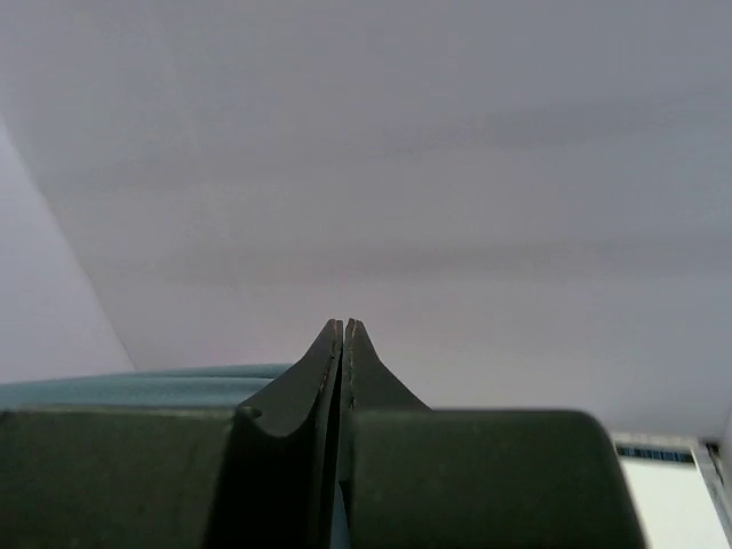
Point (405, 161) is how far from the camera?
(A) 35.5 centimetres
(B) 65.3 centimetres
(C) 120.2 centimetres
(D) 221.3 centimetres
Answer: (B) 65.3 centimetres
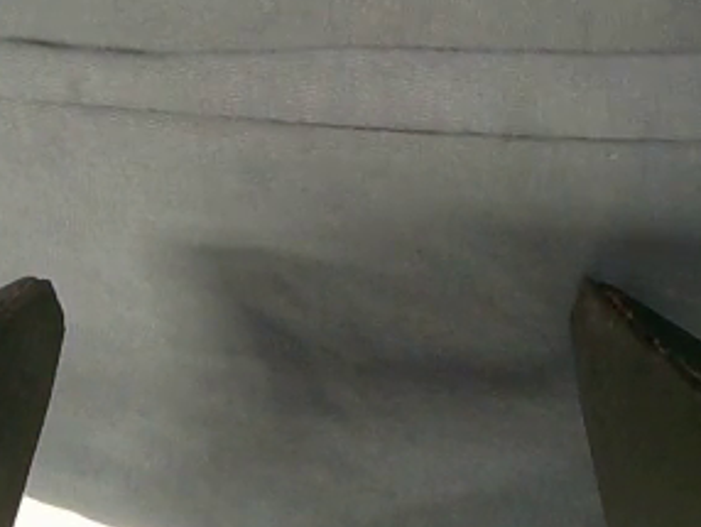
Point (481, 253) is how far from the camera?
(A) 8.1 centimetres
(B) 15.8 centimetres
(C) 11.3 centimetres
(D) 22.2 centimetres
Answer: (B) 15.8 centimetres
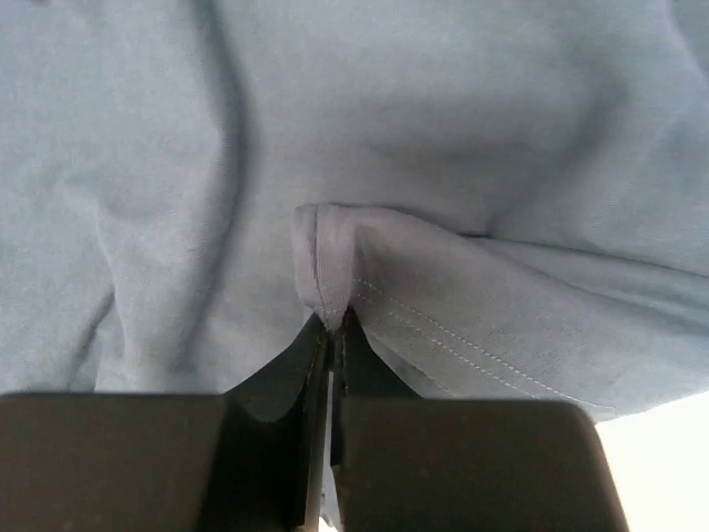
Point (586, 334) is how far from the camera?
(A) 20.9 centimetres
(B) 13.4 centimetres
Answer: (B) 13.4 centimetres
